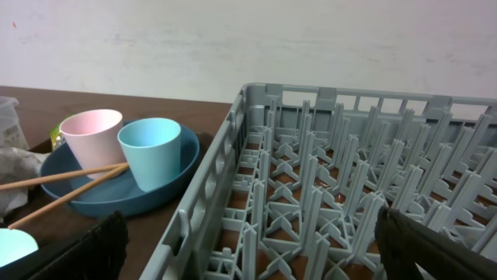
viewer distance to the rack at (326, 179) ... 36.6 cm
the rack at (326, 179) side relative to gripper (left/right) ... right
